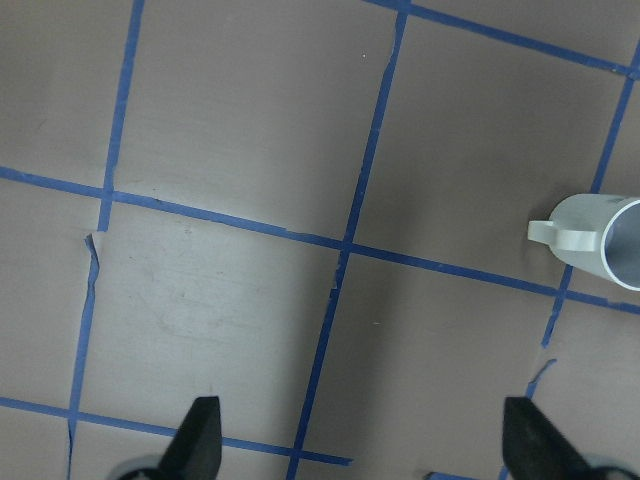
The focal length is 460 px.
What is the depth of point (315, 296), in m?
0.479
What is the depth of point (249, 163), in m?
0.454
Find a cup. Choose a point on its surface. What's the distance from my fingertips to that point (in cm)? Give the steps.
Where the fingertips would meet: at (358, 407), depth: about 16.0 cm
Cup: at (592, 229), depth: about 40.2 cm
Forward = object depth - fingertip depth = 40.2 - 16.0 = 24.2 cm
Right of the fingertips: about 22.2 cm
Down from the fingertips: about -6.7 cm
Distance = sqrt(forward^2 + right^2 + down^2) = sqrt(24.2^2 + 22.2^2 + (-6.7)^2) = 33.5 cm
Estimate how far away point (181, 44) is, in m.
0.433
